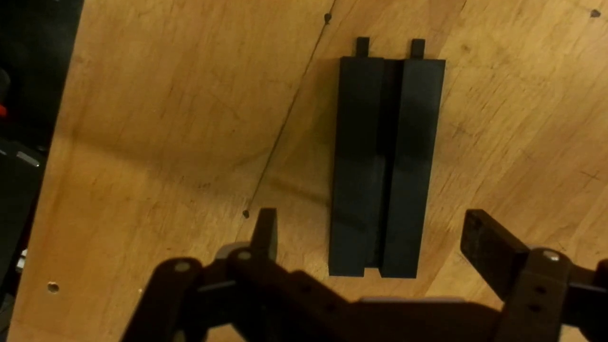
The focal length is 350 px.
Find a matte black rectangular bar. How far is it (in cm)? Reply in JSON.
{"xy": [423, 70], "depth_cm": 21.9}
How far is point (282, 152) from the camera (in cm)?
24.4
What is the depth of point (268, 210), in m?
0.151
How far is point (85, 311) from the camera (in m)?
0.277
